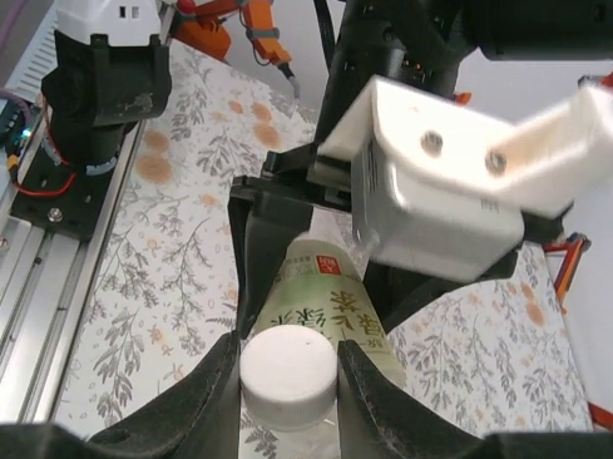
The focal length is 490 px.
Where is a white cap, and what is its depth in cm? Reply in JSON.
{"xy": [288, 363], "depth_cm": 11.9}
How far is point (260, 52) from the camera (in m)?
0.738
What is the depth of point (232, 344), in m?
0.136
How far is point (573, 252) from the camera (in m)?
0.877
